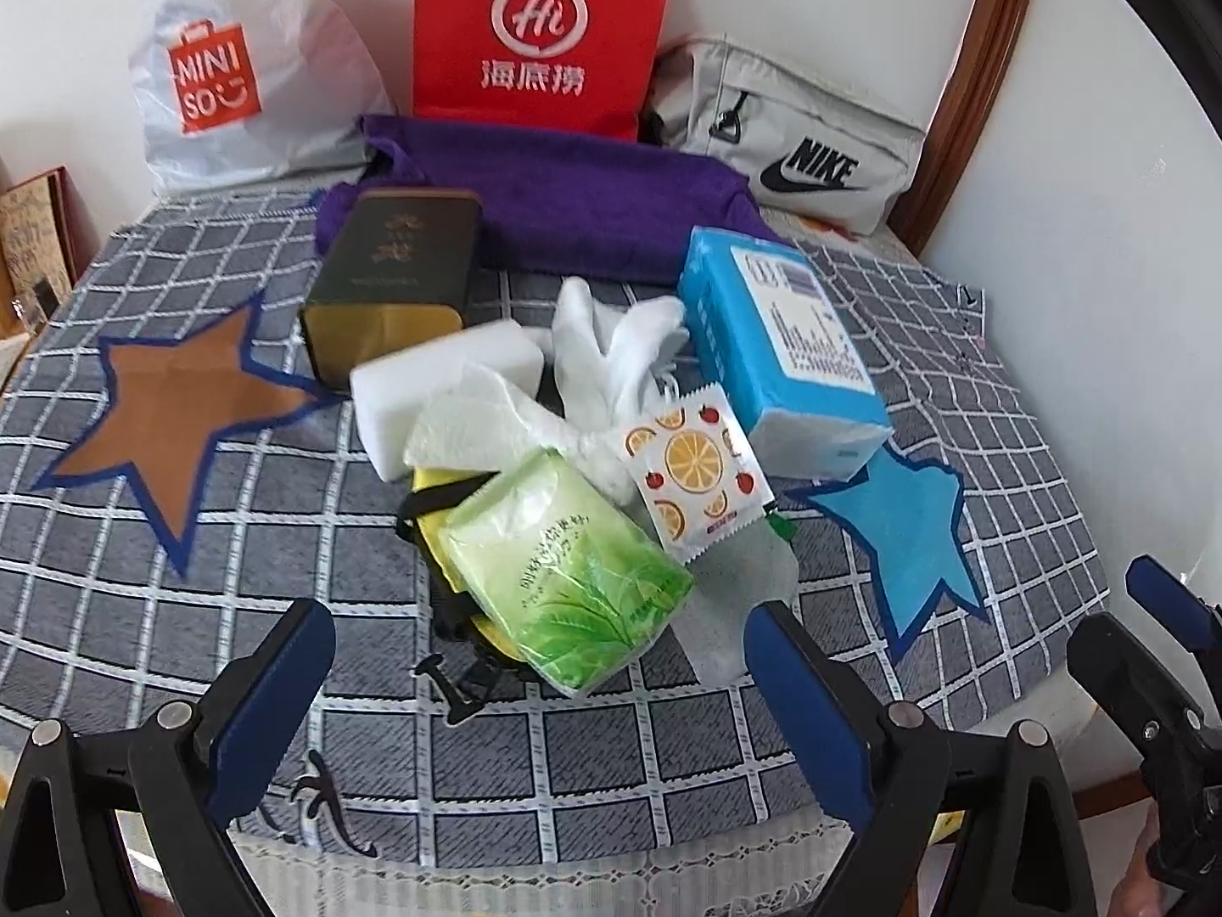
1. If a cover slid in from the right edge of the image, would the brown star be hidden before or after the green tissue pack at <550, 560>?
After.
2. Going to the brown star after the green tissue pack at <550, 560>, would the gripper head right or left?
Left.
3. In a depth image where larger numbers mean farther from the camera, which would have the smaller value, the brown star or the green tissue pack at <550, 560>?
The green tissue pack.
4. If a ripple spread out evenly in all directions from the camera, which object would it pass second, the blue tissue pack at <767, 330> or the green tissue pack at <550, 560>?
The blue tissue pack.
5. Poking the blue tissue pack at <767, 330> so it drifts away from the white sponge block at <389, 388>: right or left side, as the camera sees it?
Left.
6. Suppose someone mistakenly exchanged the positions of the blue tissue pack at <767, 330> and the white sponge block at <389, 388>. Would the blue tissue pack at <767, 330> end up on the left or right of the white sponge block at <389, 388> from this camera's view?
Left.
